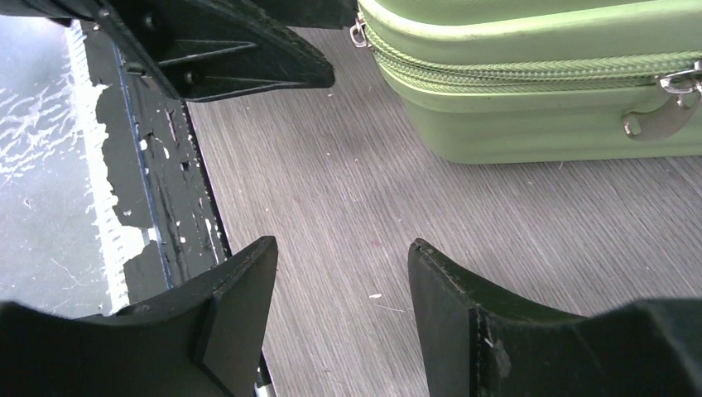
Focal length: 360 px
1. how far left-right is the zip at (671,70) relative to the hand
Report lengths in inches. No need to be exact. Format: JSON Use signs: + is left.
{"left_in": -3}
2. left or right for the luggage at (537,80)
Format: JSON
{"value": "right"}
